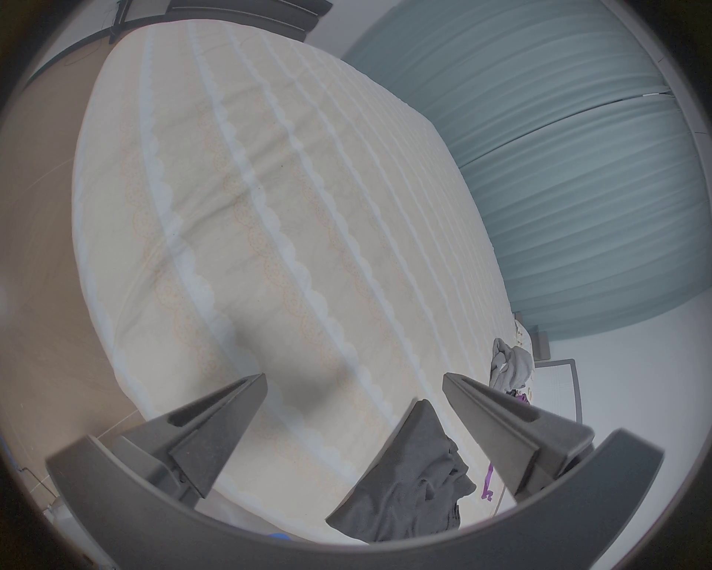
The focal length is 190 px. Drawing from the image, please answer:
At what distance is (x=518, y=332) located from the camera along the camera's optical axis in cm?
108.7

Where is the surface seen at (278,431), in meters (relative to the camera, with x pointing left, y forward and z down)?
(0.057, 0.118, 0.110)

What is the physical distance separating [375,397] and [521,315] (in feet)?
6.223

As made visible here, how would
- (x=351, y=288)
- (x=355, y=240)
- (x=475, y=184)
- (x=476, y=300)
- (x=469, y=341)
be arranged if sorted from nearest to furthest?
(x=351, y=288)
(x=355, y=240)
(x=469, y=341)
(x=476, y=300)
(x=475, y=184)

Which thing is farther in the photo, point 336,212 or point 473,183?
point 473,183

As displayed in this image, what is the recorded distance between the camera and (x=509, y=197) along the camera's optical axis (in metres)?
1.087

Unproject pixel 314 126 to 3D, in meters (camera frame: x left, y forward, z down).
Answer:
(0.056, 0.217, -0.219)

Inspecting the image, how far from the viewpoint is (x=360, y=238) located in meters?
0.225

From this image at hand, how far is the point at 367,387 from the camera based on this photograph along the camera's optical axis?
0.182 metres

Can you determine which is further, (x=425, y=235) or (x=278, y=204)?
(x=425, y=235)

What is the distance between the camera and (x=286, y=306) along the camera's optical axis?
0.488 feet

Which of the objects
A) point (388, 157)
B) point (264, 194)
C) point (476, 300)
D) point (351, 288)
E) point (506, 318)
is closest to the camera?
point (264, 194)

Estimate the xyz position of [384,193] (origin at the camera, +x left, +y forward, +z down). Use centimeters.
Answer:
(-4.6, 28.7, -14.4)

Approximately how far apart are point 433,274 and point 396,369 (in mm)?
191

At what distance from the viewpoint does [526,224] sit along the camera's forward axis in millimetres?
1087

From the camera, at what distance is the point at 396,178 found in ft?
1.084

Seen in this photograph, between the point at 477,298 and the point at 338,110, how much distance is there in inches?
22.74

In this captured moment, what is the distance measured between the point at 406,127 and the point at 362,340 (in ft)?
2.192

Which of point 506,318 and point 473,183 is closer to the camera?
point 506,318

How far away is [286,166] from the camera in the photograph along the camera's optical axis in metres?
0.177

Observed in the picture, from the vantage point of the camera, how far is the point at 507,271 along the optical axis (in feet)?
4.315

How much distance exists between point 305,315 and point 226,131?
197 mm

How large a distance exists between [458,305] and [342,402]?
13.08 inches
